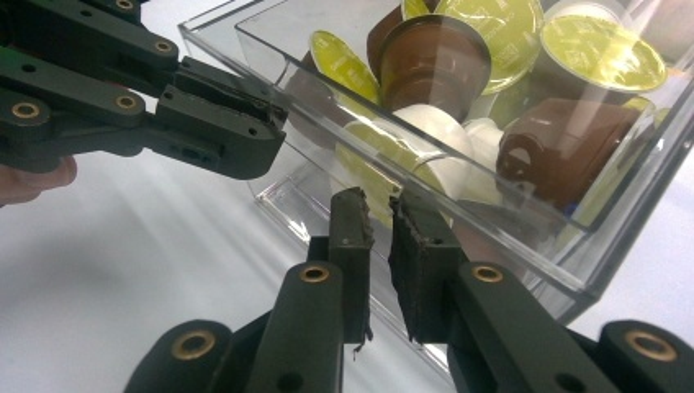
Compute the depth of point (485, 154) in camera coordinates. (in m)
0.113 m

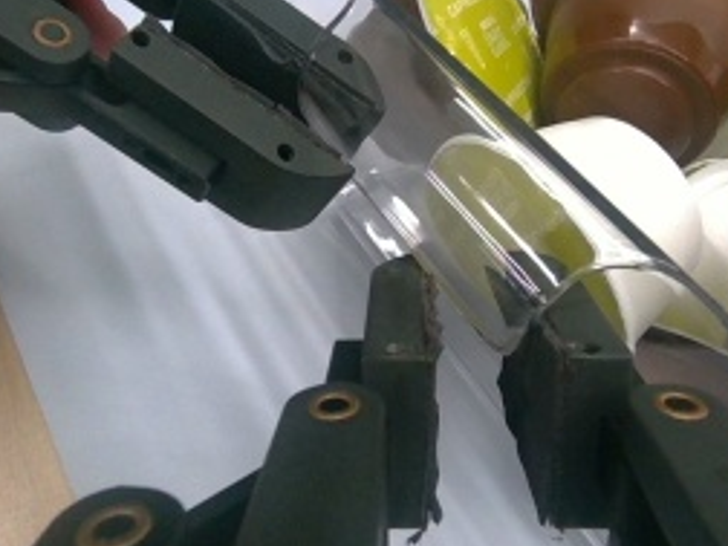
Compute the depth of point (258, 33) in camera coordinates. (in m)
0.112 m

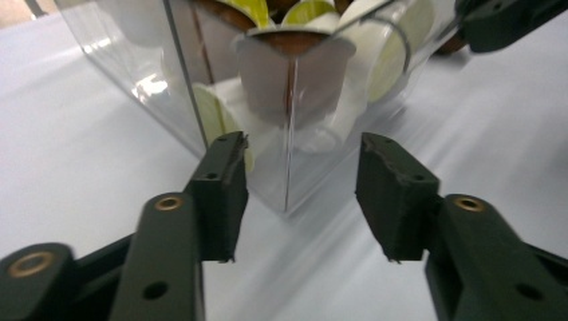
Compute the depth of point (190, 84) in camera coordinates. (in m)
0.135 m

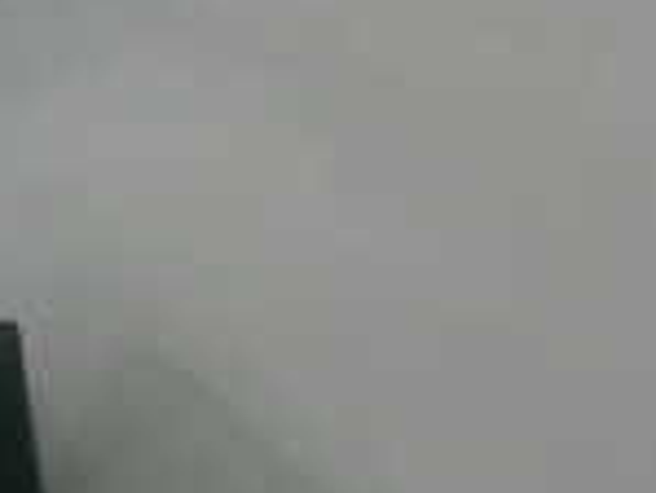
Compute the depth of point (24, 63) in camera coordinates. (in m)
0.118 m

